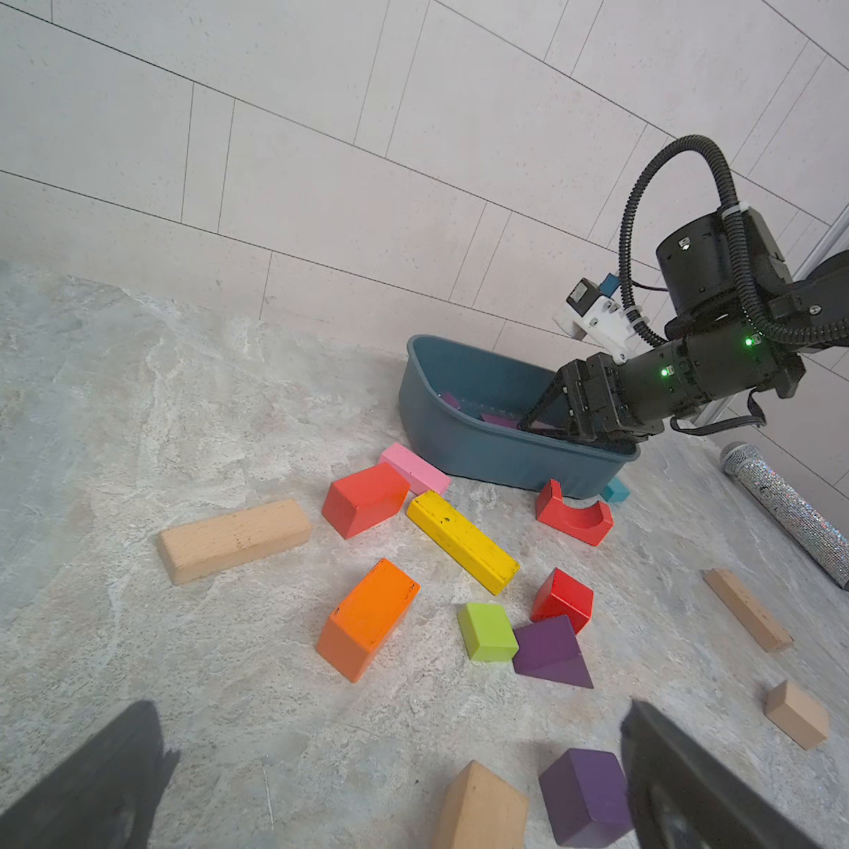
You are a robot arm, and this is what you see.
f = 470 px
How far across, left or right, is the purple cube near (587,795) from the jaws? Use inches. Right: 3.7 in
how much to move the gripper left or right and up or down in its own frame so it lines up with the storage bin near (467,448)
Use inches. Right: 2.6 in, down: 4.9 in
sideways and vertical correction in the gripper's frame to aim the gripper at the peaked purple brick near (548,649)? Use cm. Right: 10.1 cm, down: 17.2 cm
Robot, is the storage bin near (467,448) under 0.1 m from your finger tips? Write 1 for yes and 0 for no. 0
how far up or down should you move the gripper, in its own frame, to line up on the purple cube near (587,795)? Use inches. Down: 6.4 in
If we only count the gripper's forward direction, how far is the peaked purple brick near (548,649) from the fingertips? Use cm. 16.1 cm
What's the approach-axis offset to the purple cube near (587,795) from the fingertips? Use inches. 2.8 in
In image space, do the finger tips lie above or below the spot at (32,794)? Above
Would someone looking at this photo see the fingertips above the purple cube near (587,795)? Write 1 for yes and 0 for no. 1
